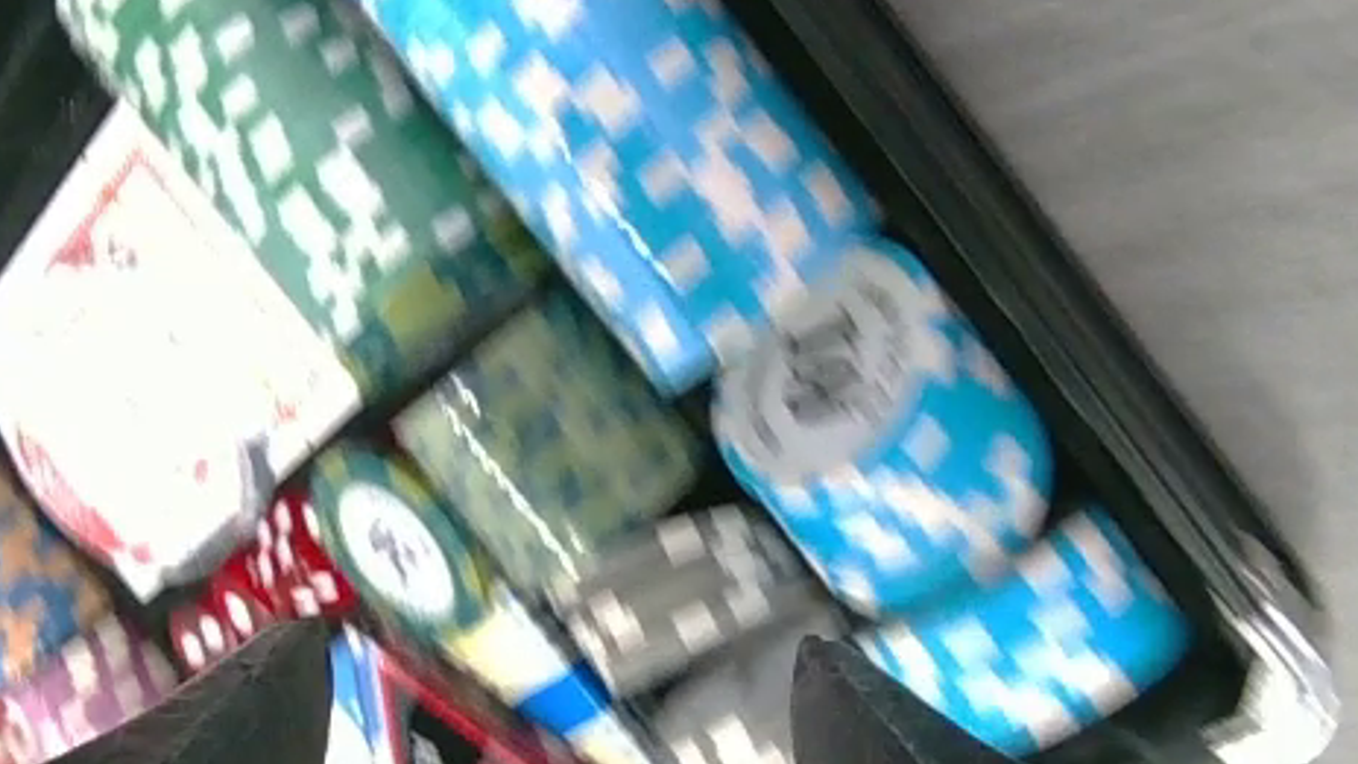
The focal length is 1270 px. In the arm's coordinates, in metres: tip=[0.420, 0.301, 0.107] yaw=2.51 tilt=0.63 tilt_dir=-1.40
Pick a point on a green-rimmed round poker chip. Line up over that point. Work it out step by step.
Green-rimmed round poker chip: pixel (393, 540)
Where the gripper would land: (723, 496)
Offset right in the image: about -0.057 m
Offset up in the image: about -0.019 m
Image right, in the arm's axes = (cos(yaw), sin(yaw)) = (cos(2.51), sin(2.51)) = (-0.807, 0.590)
Image up, in the arm's axes = (-sin(yaw), cos(yaw)) = (-0.590, -0.807)
Move = offset right * image right + offset up * image up = -0.057 * (-0.807, 0.590) + (-0.019) * (-0.590, -0.807) = (0.057, -0.018) m
Target = tip + move = (0.420, 0.301) + (0.057, -0.018) = (0.477, 0.283) m
Distance to move = sqrt(0.057^2 + (-0.018)^2) = 0.060 m
Lined up before moving (within 0.02 m)? 0.060 >= 0.02, so no
